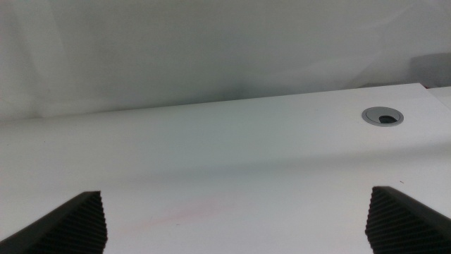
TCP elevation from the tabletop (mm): 167
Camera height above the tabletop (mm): 256
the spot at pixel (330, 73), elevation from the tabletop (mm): 18
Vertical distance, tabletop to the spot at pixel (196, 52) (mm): 89
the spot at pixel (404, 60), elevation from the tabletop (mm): 22
